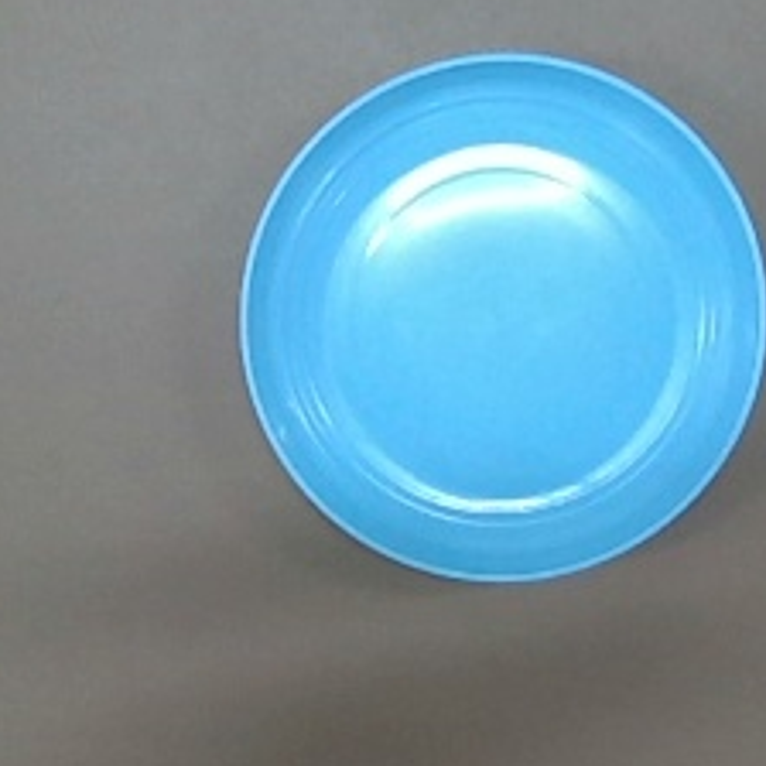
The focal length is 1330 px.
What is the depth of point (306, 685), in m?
0.54
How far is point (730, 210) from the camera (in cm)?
49.1
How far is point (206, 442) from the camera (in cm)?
52.6
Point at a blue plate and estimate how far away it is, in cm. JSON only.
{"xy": [507, 306], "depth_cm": 51.3}
